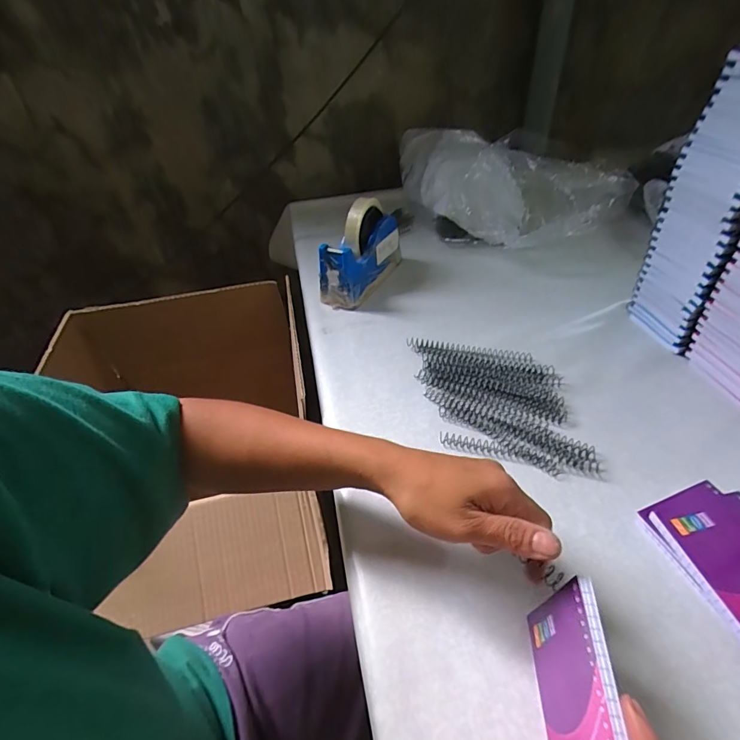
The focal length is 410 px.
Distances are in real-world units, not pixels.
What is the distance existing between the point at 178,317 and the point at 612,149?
1090mm

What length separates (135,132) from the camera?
31.29 inches

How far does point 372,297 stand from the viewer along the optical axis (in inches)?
23.78

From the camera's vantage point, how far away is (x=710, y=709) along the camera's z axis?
25.9 centimetres

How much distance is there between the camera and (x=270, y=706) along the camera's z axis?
0.366m

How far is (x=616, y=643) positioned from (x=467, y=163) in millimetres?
596

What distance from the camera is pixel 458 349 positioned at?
51.1cm

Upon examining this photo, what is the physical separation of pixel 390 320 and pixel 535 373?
0.657 feet

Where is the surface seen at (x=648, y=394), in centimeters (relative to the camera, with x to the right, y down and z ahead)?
(30.4, 2.7, 45.2)

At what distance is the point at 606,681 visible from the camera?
21.1cm

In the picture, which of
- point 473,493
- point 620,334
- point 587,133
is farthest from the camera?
point 587,133

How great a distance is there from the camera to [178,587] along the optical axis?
493 mm

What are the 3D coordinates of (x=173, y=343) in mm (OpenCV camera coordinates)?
(-318, -42, 668)

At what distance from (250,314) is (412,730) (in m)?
0.558

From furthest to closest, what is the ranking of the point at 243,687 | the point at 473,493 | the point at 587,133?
the point at 587,133
the point at 243,687
the point at 473,493

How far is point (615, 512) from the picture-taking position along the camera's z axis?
358mm

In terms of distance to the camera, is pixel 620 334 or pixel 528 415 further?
pixel 620 334

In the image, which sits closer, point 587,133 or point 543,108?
point 543,108

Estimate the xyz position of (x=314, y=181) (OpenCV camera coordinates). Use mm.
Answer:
(-137, -462, 1012)

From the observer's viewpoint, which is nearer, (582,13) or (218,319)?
(218,319)

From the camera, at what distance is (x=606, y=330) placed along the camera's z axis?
1.728ft

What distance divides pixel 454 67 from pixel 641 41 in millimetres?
412

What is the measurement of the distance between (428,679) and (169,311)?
57.1cm
